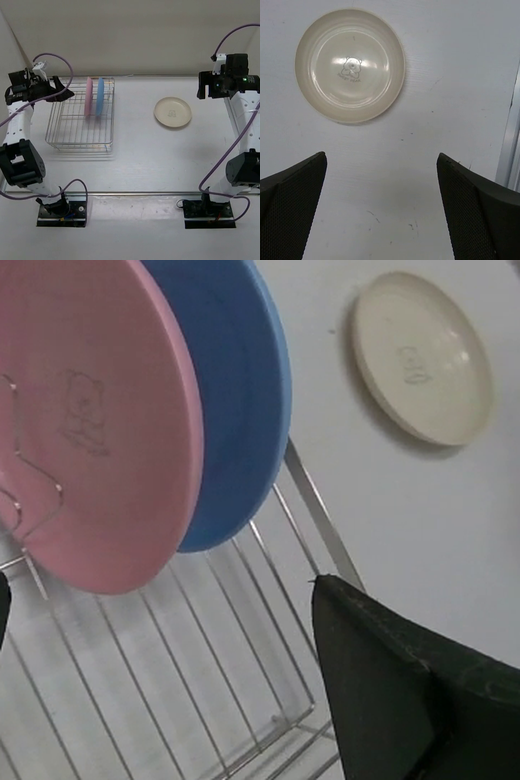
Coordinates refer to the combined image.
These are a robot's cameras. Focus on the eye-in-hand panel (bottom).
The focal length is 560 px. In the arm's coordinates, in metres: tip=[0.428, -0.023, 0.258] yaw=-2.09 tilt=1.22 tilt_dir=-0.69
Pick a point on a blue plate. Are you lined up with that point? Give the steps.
Blue plate: pixel (238, 390)
Where the gripper would land if lowered vertically: (11, 649)
Offset right in the image ≈ 0.075 m
Offset up in the image ≈ 0.120 m
Image right, in the arm's axes = (cos(yaw), sin(yaw)) = (cos(-2.09), sin(-2.09)) = (-0.496, -0.868)
Image up, in the arm's axes = (-sin(yaw), cos(yaw)) = (0.868, -0.496)
Move = offset right * image right + offset up * image up = 0.075 * (-0.496, -0.868) + 0.120 * (0.868, -0.496) = (0.067, -0.125) m
Goal = tip + move = (0.428, -0.023) + (0.067, -0.125) = (0.495, -0.148) m
Distance to move = sqrt(0.067^2 + (-0.125)^2) = 0.142 m
Lined up (within 0.02 m)? 0.142 >= 0.02, so no
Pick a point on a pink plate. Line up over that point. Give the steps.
Pink plate: pixel (80, 390)
Where the gripper would land if lowered vertically: (11, 649)
Offset right in the image ≈ 0.005 m
Offset up in the image ≈ 0.125 m
Image right, in the arm's axes = (cos(yaw), sin(yaw)) = (cos(-2.09), sin(-2.09)) = (-0.496, -0.868)
Image up, in the arm's axes = (-sin(yaw), cos(yaw)) = (0.868, -0.496)
Move = offset right * image right + offset up * image up = 0.005 * (-0.496, -0.868) + 0.125 * (0.868, -0.496) = (0.106, -0.066) m
Goal = tip + move = (0.428, -0.023) + (0.106, -0.066) = (0.534, -0.089) m
Distance to move = sqrt(0.106^2 + (-0.066)^2) = 0.125 m
Lined up before the move (within 0.02 m)? 0.125 >= 0.02, so no
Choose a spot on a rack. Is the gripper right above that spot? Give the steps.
Rack: pixel (159, 704)
Where the gripper would land if lowered vertically: (11, 649)
Offset right in the image ≈ 0.104 m
Offset up in the image ≈ -0.034 m
Image right, in the arm's axes = (cos(yaw), sin(yaw)) = (cos(-2.09), sin(-2.09)) = (-0.496, -0.868)
Image up, in the arm's axes = (-sin(yaw), cos(yaw)) = (0.868, -0.496)
Move = offset right * image right + offset up * image up = 0.104 * (-0.496, -0.868) + (-0.034) * (0.868, -0.496) = (-0.081, -0.073) m
Goal = tip + move = (0.428, -0.023) + (-0.081, -0.073) = (0.347, -0.096) m
Distance to move = sqrt((-0.081)^2 + (-0.073)^2) = 0.109 m
Lined up (within 0.02 m)? 0.109 >= 0.02, so no
